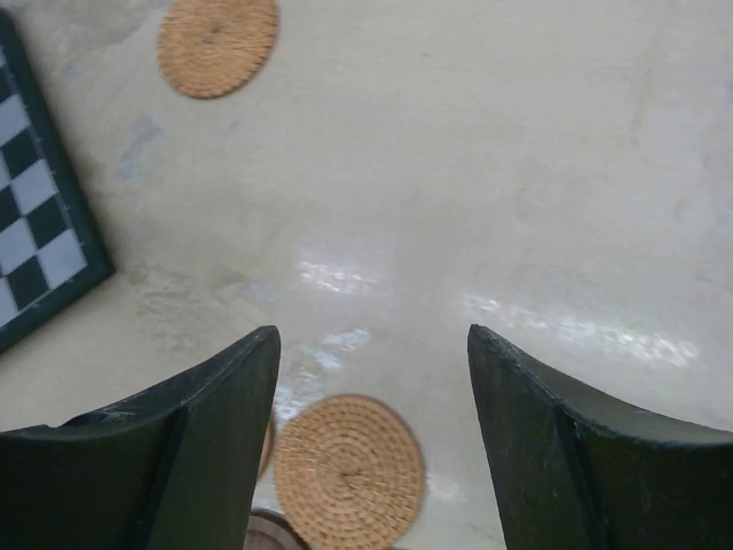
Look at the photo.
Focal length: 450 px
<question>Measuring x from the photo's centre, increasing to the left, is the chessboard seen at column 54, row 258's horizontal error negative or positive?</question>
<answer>positive</answer>
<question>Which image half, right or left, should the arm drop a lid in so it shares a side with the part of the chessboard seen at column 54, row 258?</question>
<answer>left</answer>
